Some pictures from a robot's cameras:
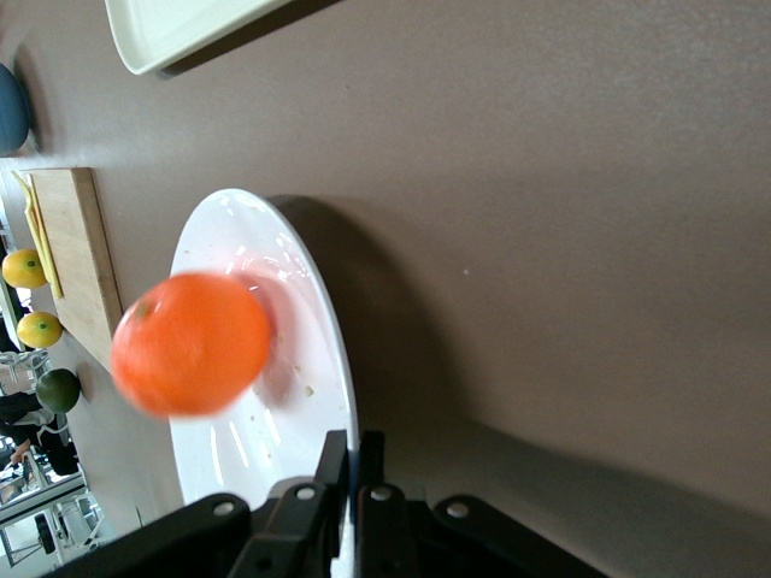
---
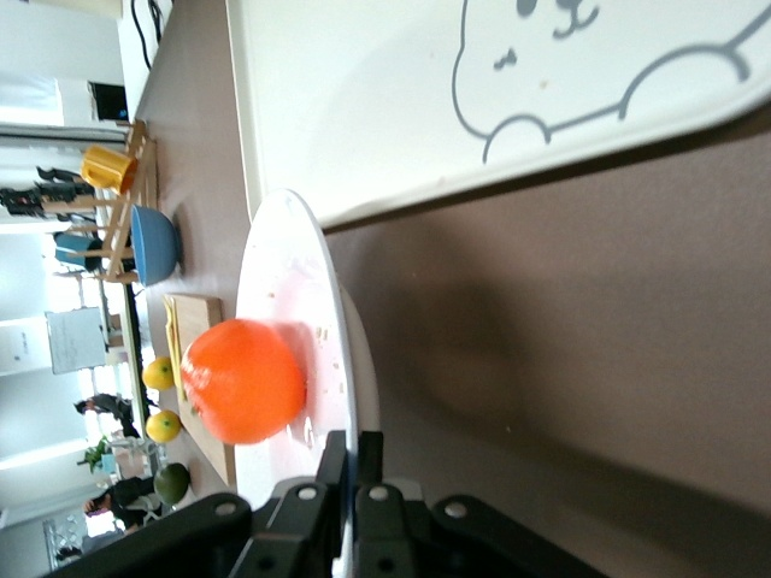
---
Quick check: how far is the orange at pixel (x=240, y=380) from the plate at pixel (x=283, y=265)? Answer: 6.4 centimeters
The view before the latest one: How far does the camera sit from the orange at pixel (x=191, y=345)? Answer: 19.9 centimeters
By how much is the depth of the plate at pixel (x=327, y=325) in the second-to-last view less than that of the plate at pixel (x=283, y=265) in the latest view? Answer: 9.7 centimeters
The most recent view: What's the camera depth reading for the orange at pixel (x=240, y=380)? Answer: 23.7 centimeters
